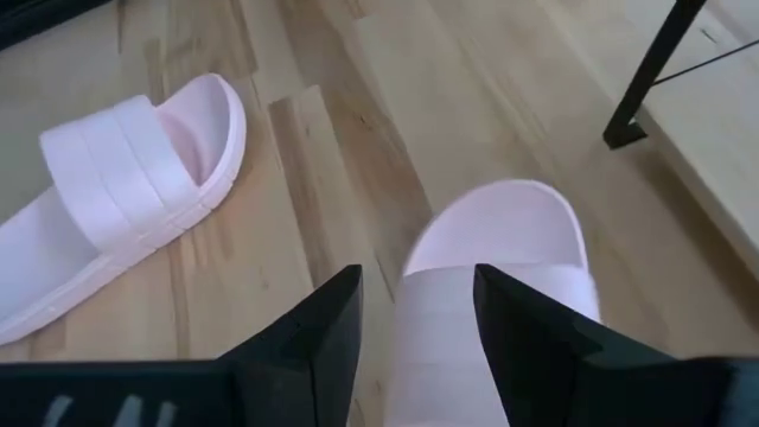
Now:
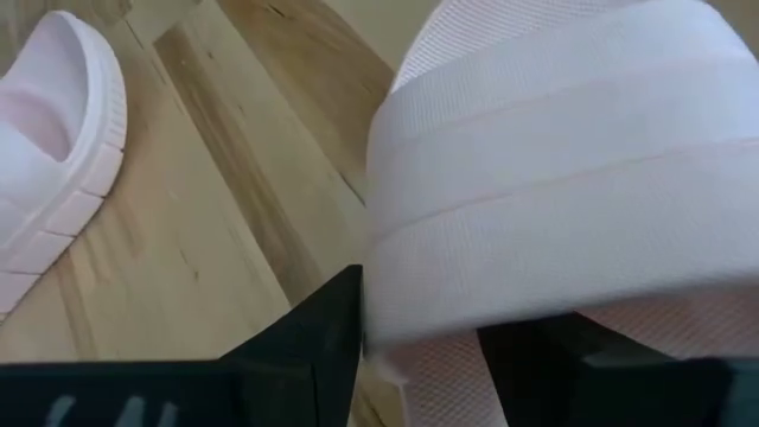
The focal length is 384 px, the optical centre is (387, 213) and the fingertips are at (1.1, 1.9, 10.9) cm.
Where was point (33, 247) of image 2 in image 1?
[163, 233]
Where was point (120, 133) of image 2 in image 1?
[235, 170]
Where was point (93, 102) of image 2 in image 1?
[227, 149]
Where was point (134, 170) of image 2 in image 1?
[236, 196]
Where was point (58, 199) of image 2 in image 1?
[189, 208]
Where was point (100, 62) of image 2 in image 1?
[236, 120]
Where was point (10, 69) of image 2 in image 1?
[169, 98]
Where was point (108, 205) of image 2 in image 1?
[213, 216]
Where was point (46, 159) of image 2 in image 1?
[191, 183]
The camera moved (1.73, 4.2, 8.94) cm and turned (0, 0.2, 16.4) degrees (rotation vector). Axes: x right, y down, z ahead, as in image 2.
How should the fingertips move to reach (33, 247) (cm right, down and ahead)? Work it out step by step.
In image 1: (163, 233)
Lens distortion: small
With the camera's turn undone = (163, 233) rotated by (0, -0.2, -16.4) degrees = (176, 296)
Disparity in x = 176 - 33 = 143 px
Pixels from centre = 176 - 387 = -211 px
Depth = (focal length * move right - pixels from centre * move ahead) / disparity = (384 * 1.73 - (-211) * 8.94) / 143 = (664.32 - (-1886.34)) / 143 = 2550.66 / 143 = 17.8 cm
Right of the camera ≈ -16.7 cm
Down from the camera ≈ 1.6 cm
Offset = (right, down, depth) - fingertips = (-16.7, 1.6, 17.8) - (1.1, 1.9, 10.9) = (-17.8, -0.3, 6.9) cm
Between the fingers? no
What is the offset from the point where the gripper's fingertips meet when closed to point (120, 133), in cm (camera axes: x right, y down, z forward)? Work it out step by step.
In image 1: (235, 170)
Lens distortion: small
With the camera's turn undone = (235, 170) rotated by (0, -0.2, -16.4) degrees = (227, 215)
Disparity in x = 227 - 120 = 107 px
Pixels from centre = 227 - 387 = -160 px
Depth = (focal length * move right - pixels from centre * move ahead) / disparity = (384 * 1.73 - (-160) * 8.94) / 107 = (664.32 - (-1430.4)) / 107 = 2094.72 / 107 = 19.6 cm
Right of the camera ≈ -13.9 cm
Down from the camera ≈ -4.1 cm
Offset = (right, down, depth) - fingertips = (-13.9, -4.1, 19.6) - (1.1, 1.9, 10.9) = (-15.0, -6.0, 8.7) cm
Between the fingers? no
